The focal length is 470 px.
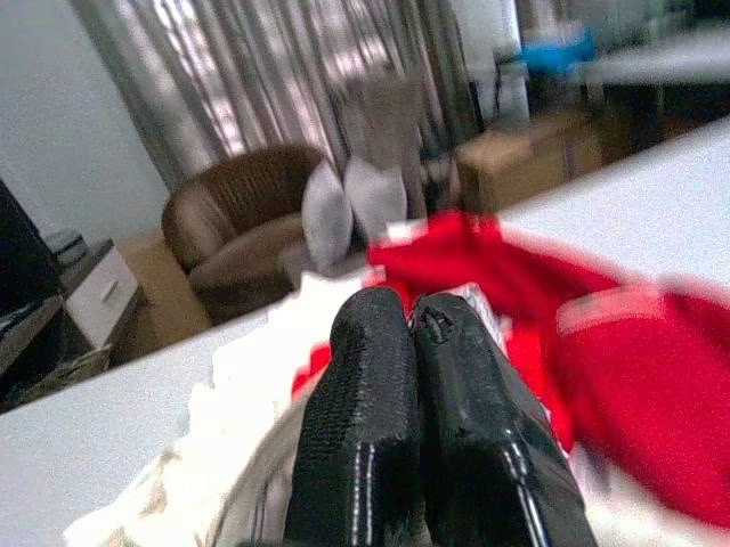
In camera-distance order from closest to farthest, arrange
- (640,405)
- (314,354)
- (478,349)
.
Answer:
(478,349), (640,405), (314,354)

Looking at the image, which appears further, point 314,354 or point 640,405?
point 314,354

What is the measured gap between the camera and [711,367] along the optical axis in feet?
0.988

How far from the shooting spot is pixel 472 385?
0.207 feet

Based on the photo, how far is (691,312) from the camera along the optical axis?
34.7 cm

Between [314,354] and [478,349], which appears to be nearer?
[478,349]

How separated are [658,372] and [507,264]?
0.626ft

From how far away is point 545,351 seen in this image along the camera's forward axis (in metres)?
0.385

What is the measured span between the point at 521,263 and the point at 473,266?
0.057m

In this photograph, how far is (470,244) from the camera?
510 mm

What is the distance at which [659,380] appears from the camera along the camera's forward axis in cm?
30.3

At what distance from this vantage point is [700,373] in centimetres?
29.9

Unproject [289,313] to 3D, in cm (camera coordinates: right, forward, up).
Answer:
(-10.7, 60.3, -5.2)

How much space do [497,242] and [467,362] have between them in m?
0.433

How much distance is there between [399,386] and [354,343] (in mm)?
12

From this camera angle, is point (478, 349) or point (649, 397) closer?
point (478, 349)

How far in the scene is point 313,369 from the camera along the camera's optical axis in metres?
0.453

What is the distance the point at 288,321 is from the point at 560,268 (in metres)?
0.329

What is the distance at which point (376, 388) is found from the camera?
2.46 inches

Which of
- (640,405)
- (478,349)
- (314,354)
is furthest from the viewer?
(314,354)

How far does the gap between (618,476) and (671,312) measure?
0.428ft

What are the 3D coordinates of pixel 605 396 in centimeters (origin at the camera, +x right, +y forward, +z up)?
(15.6, 31.1, -8.2)

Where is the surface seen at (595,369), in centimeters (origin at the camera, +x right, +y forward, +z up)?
(15.7, 32.5, -6.7)
